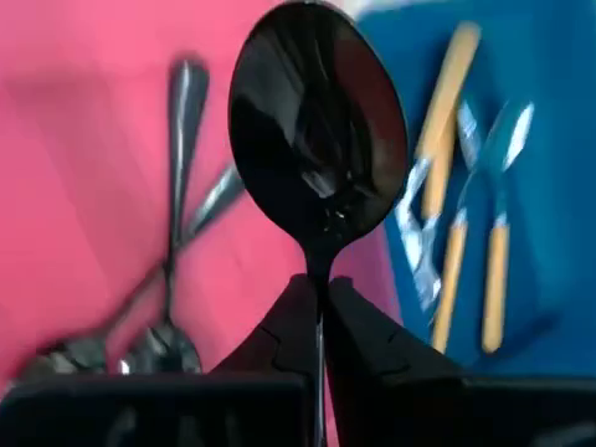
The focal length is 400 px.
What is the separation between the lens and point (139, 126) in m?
0.205

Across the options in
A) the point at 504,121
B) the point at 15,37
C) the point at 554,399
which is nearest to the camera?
the point at 554,399

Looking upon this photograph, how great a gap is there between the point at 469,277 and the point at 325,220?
0.250 m

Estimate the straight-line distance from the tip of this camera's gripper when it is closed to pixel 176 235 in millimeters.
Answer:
126

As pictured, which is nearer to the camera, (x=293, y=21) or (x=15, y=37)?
(x=293, y=21)

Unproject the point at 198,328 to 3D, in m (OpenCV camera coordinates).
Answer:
(-0.057, 0.059, 0.224)

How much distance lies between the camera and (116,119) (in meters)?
0.200

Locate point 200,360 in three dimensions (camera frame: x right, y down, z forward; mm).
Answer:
(-54, 76, 219)

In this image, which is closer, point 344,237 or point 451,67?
point 344,237

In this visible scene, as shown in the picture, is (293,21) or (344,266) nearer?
(293,21)

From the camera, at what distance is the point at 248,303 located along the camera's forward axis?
0.239m

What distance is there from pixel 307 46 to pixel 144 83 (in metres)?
0.151

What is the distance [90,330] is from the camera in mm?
196

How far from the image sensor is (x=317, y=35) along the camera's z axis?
8.3 centimetres

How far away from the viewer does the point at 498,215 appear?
1.057 ft

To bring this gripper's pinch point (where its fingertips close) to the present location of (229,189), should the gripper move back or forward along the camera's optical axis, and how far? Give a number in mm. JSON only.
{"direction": "forward", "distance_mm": 117}

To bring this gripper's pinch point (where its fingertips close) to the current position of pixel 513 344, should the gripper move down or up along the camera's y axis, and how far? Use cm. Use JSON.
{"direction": "down", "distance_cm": 7.4}

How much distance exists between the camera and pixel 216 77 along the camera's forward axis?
0.729 feet

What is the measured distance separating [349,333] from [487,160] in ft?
0.892

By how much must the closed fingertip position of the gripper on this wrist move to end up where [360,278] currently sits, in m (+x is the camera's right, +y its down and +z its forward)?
(0.029, 0.010, 0.105)

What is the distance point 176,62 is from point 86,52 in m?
0.044

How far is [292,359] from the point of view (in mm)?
62

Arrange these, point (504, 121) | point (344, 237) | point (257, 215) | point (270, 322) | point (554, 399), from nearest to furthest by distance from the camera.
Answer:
point (554, 399) → point (270, 322) → point (344, 237) → point (257, 215) → point (504, 121)

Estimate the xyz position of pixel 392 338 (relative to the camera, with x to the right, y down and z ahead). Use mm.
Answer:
(16, 20, 71)

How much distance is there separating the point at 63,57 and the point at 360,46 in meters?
0.170

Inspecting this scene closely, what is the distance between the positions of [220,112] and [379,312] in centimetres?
17.3

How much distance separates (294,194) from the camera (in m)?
0.096
